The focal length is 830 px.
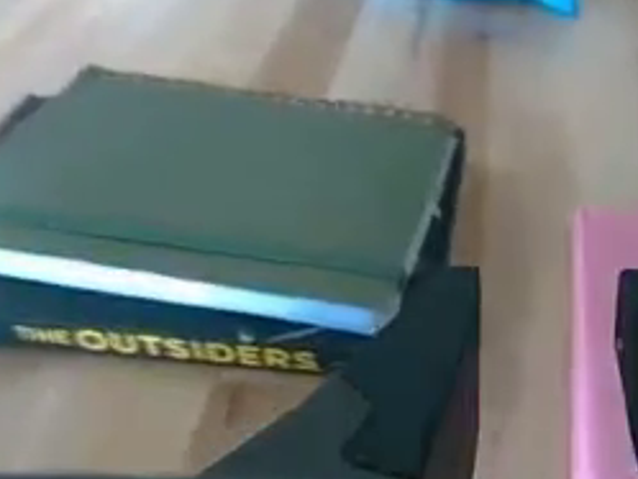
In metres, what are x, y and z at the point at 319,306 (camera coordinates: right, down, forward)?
(0.001, 0.022, 0.282)

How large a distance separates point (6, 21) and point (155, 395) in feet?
1.13

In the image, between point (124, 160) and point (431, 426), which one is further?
point (124, 160)

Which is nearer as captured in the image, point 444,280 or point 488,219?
point 444,280

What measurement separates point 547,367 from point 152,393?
0.13m

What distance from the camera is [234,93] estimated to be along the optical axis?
0.38 metres

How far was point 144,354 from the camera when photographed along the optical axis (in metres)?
0.31

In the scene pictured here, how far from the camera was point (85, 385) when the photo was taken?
300 mm

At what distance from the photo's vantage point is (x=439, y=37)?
0.51 metres

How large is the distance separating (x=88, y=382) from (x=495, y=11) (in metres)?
0.36

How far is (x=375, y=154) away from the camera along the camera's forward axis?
0.34 metres

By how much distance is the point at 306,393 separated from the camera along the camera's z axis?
11.34 inches

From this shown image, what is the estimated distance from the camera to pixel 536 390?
278mm

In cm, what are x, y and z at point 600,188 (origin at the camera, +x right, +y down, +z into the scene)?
(13.0, -2.3, 36.9)

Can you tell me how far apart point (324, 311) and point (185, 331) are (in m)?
0.05

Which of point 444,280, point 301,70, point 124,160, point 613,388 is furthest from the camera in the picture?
point 301,70

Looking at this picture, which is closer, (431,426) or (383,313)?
(431,426)

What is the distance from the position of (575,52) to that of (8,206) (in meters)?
0.32

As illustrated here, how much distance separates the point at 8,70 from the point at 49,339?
0.24m

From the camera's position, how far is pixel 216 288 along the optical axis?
11.43 inches

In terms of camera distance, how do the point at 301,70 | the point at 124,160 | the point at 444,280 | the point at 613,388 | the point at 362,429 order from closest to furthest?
the point at 362,429 → the point at 444,280 → the point at 613,388 → the point at 124,160 → the point at 301,70

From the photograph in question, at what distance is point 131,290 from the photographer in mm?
301

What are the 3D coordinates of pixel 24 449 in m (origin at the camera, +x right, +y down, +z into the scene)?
(-0.088, 0.064, 0.282)
